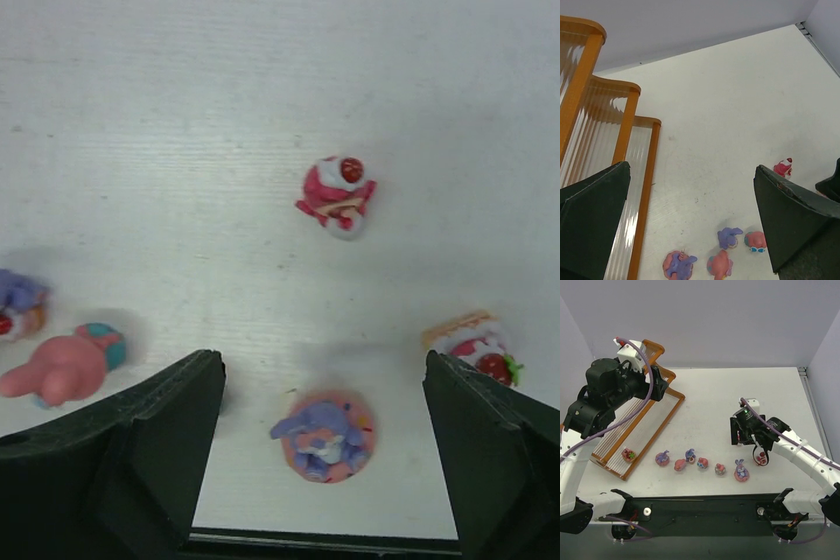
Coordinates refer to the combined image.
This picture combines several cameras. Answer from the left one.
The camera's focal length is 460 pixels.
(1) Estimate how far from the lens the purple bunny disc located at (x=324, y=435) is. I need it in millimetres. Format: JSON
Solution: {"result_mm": 270}
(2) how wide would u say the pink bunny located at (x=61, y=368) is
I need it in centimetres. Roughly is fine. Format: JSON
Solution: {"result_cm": 4}
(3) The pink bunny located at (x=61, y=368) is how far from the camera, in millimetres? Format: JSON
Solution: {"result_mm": 258}
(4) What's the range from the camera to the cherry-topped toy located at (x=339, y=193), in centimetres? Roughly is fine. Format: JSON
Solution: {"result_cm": 24}
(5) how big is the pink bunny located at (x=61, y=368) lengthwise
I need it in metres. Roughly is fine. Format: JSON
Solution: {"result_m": 0.08}
